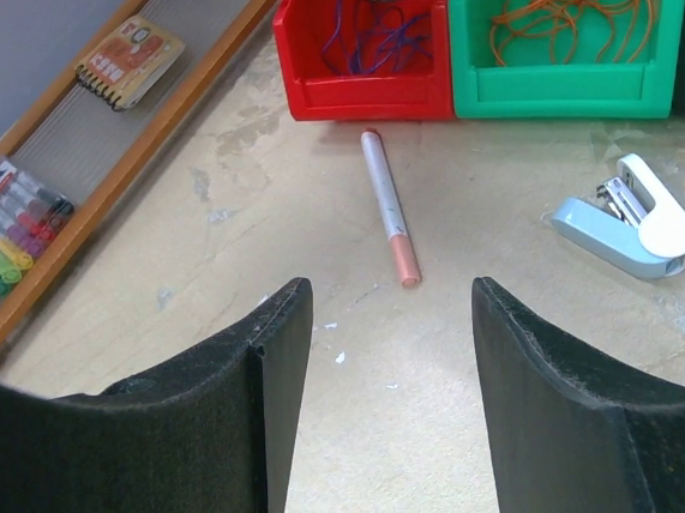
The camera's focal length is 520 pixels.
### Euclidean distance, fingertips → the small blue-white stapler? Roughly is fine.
roughly 16 cm

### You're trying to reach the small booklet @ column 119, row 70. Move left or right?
left

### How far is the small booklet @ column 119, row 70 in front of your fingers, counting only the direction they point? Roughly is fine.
roughly 33 cm

